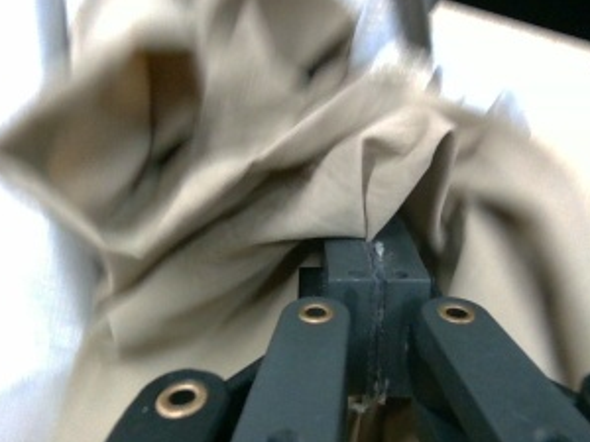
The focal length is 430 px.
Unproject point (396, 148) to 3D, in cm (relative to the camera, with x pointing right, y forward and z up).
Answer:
(2.5, 10.4, 1.8)

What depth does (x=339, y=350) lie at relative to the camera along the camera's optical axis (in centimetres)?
6.3

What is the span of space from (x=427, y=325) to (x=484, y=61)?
356mm

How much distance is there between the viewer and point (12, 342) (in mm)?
196

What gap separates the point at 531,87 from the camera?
339 millimetres

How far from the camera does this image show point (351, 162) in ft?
0.334

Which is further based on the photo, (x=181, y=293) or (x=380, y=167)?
(x=181, y=293)

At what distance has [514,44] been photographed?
379 mm

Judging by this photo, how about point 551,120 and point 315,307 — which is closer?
point 315,307

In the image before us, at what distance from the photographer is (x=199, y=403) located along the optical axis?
58 mm

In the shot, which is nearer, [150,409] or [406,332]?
[150,409]

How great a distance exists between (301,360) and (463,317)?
0.030 metres

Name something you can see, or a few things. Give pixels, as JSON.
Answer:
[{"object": "tan cloth", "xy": [301, 191]}]

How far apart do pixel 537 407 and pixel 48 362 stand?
0.199m

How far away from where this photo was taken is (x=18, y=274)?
0.217 meters

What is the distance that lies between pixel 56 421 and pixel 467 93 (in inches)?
12.91

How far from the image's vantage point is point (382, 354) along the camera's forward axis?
0.082 metres

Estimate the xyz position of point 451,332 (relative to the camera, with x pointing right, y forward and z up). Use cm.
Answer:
(2.5, 6.6, -1.8)
